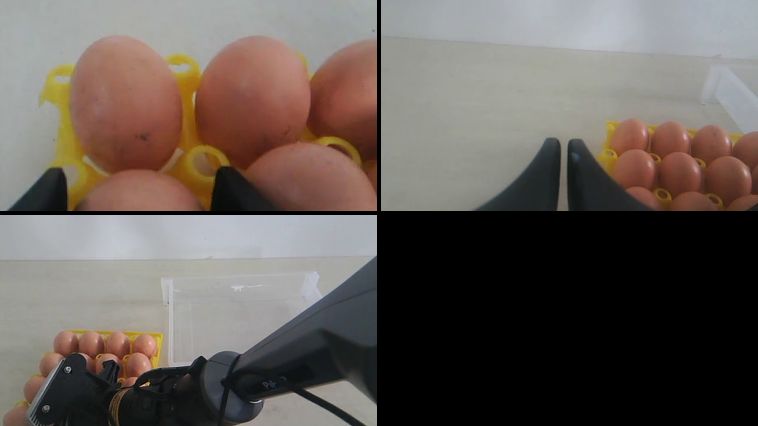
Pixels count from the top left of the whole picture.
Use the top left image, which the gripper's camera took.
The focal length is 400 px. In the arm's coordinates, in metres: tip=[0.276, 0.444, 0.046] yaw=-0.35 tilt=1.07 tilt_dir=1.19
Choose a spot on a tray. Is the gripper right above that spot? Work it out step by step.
Tray: pixel (61, 85)
Where the gripper would land: (141, 195)
Error right in the picture ≈ -0.032 m
Error up in the picture ≈ 0.059 m
Picture right, in the arm's axes = (cos(yaw), sin(yaw)) = (cos(-0.35), sin(-0.35)) = (0.939, -0.343)
Picture up, in the arm's axes = (-sin(yaw), cos(yaw)) = (0.343, 0.939)
Move = error right * picture right + error up * picture up = -0.032 * (0.939, -0.343) + 0.059 * (0.343, 0.939) = (-0.010, 0.066) m
Goal = tip + move = (0.276, 0.444) + (-0.010, 0.066) = (0.266, 0.510) m
Distance to move = sqrt((-0.010)^2 + 0.066^2) = 0.067 m
Lined up (within 0.02 m)? 0.067 >= 0.02, so no
